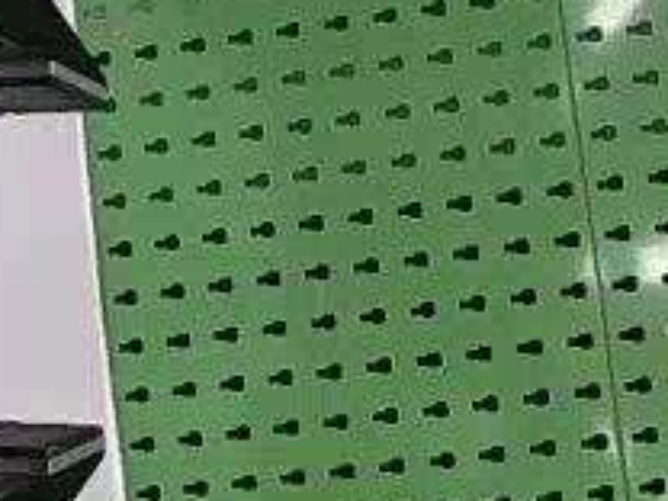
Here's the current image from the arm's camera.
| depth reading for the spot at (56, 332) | 0.653 meters |
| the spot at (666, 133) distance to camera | 0.656 meters |
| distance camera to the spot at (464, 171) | 0.684 meters |
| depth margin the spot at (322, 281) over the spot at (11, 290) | 0.097 meters |
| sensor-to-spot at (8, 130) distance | 0.633 meters |
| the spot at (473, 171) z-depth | 0.682 meters |
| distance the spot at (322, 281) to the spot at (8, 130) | 0.311 meters |
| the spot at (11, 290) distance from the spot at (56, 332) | 0.068 meters |
